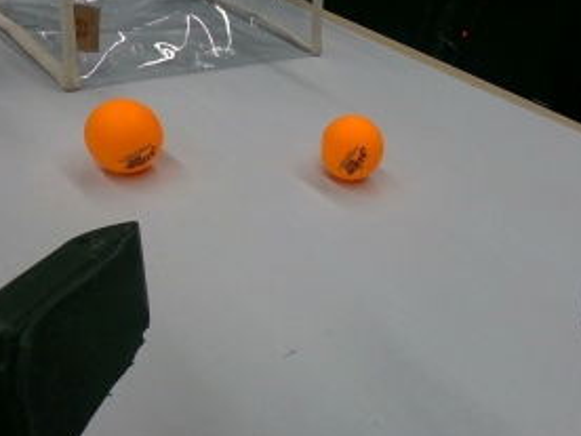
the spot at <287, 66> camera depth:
17.1 inches
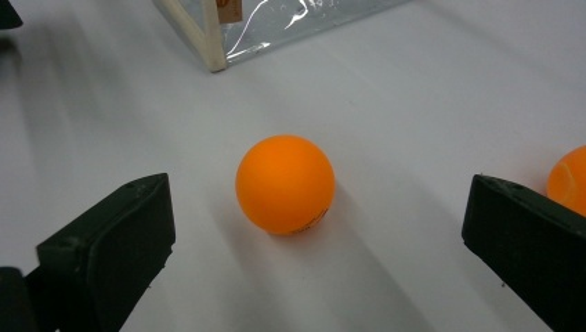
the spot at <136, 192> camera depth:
2.8 inches
